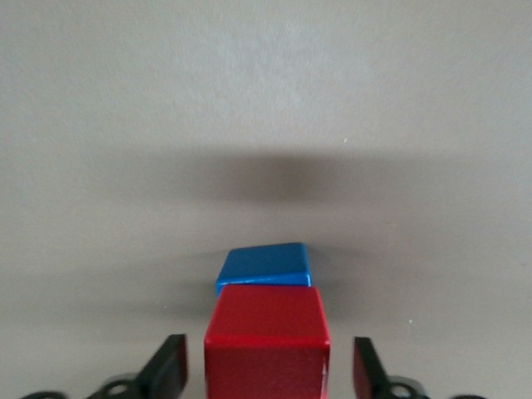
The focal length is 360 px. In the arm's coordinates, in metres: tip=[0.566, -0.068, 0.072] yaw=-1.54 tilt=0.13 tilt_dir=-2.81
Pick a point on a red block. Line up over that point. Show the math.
Red block: at (267, 372)
Going straight down, the gripper lands at: (272, 350)
Gap right in the picture ≈ -0.002 m
Gap up in the picture ≈ 0.006 m (measured in the arm's xy plane; from this camera angle, the point appears below the landing spot)
Picture right, in the arm's axes = (cos(yaw), sin(yaw)) = (cos(-1.54), sin(-1.54)) = (0.031, -1.000)
Picture up, in the arm's axes = (-sin(yaw), cos(yaw)) = (1.000, 0.031)
Move = gap right × picture right + gap up × picture up = -0.002 × (0.031, -1.000) + 0.006 × (1.000, 0.031) = (0.006, 0.002) m
Goal = tip + move = (0.566, -0.068) + (0.006, 0.002) = (0.572, -0.066) m
Length of the move = √(0.006² + 0.002²) = 0.006 m
Lined up before the move (within 0.02 m)? 0.006 < 0.02, so yes
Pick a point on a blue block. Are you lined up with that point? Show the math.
Blue block: at (265, 267)
Going straight down, the gripper lands at: (272, 350)
Gap right in the picture ≈ -0.004 m
Gap up in the picture ≈ 0.026 m
Picture right, in the arm's axes = (cos(yaw), sin(yaw)) = (cos(-1.54), sin(-1.54)) = (0.031, -1.000)
Picture up, in the arm's axes = (-sin(yaw), cos(yaw)) = (1.000, 0.031)
Move = gap right × picture right + gap up × picture up = -0.004 × (0.031, -1.000) + 0.026 × (1.000, 0.031) = (0.026, 0.005) m
Goal = tip + move = (0.566, -0.068) + (0.026, 0.005) = (0.592, -0.063) m
Length of the move = √(0.026² + 0.005²) = 0.026 m
Lined up (within 0.02 m)? 0.026 ≥ 0.02, so no
